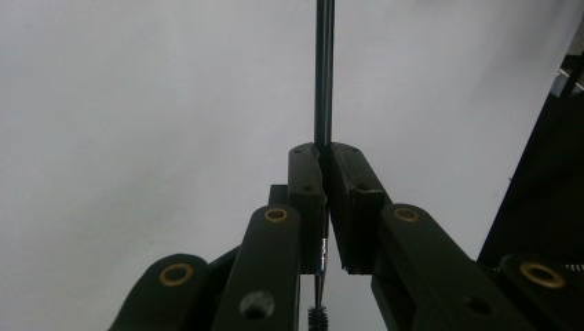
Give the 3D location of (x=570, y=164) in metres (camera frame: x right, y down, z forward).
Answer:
(0.212, -0.001, 0.226)

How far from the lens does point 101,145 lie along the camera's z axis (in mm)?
168

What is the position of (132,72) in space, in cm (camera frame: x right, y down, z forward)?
(-9.6, -5.6, 17.9)

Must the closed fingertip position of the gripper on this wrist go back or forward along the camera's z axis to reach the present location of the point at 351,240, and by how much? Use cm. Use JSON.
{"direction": "back", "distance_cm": 3.0}

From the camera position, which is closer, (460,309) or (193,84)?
(460,309)

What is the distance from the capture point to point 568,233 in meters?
0.201

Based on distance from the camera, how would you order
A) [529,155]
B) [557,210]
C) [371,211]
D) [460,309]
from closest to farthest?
[460,309]
[371,211]
[557,210]
[529,155]

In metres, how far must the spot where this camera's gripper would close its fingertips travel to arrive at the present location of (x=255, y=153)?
0.084

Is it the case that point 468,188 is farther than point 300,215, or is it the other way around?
point 468,188

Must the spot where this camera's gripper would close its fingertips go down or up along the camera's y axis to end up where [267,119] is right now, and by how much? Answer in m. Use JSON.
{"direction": "up", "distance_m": 0.032}

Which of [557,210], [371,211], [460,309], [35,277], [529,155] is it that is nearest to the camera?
[460,309]

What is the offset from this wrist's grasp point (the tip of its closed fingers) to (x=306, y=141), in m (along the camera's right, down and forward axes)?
(0.000, -0.018, 0.086)

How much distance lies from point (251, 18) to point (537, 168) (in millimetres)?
248

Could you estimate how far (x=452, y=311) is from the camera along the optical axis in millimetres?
48

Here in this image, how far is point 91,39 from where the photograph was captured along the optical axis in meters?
0.177

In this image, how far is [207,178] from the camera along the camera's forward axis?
0.587 ft

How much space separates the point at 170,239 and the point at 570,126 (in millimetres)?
318

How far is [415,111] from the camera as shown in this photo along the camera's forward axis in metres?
0.221

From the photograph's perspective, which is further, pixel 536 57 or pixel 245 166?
pixel 536 57

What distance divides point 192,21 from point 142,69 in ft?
0.150

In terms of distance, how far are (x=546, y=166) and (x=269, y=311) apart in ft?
0.908

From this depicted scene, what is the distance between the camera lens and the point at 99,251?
15.9cm

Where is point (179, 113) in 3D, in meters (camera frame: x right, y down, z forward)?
(-0.068, -0.032, 0.182)

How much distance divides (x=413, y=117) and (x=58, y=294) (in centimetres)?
24.2

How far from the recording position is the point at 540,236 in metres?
0.210

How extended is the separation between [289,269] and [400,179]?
0.170 metres

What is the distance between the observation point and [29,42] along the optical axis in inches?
6.66
